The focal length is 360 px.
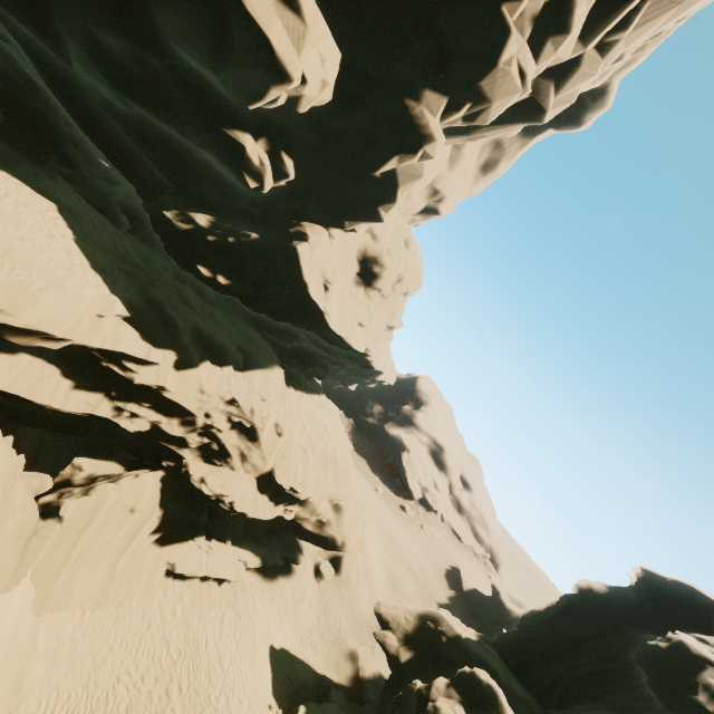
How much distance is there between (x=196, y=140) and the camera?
45.4 ft

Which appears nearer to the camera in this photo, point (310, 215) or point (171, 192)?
point (171, 192)

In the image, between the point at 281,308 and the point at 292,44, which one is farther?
the point at 281,308

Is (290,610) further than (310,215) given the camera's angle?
Yes

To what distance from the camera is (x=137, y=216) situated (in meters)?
22.3

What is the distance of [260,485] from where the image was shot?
59.5 ft

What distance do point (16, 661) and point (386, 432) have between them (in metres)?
63.1

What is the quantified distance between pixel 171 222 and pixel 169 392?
7311 mm

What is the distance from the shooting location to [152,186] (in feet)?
53.9

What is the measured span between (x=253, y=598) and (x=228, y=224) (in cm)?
1959

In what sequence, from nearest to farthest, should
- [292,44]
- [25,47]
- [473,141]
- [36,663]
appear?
[292,44], [36,663], [25,47], [473,141]

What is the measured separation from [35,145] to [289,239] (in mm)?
10572

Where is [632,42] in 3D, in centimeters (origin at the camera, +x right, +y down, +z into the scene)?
(1236, -1412, 1605)

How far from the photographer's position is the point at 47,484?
1203cm

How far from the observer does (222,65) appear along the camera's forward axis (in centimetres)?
1052

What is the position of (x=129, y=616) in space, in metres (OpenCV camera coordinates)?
(-8.66, 9.89, 13.62)

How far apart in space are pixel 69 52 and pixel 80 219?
5646mm

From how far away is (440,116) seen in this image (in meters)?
15.4

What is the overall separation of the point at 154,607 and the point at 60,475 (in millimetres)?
6521

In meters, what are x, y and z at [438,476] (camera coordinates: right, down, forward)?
(15.33, 22.42, 66.75)

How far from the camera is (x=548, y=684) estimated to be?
18266 mm

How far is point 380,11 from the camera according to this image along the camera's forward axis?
39.4 feet

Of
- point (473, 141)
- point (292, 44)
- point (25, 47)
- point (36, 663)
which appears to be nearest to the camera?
point (292, 44)
